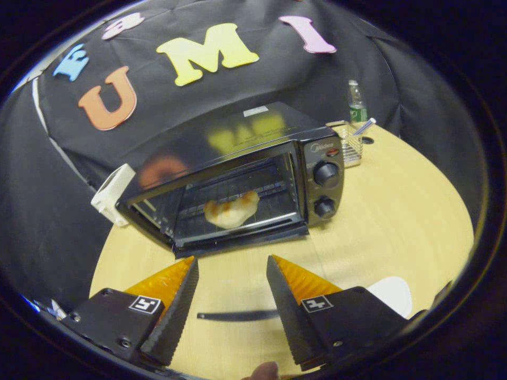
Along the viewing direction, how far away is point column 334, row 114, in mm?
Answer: 627
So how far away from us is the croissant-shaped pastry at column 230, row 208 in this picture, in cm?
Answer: 30.6
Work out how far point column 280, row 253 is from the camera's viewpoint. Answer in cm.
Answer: 28.0
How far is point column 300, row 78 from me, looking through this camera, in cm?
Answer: 52.1
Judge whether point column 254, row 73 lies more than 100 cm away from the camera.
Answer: No.
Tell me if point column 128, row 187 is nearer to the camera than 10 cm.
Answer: No.
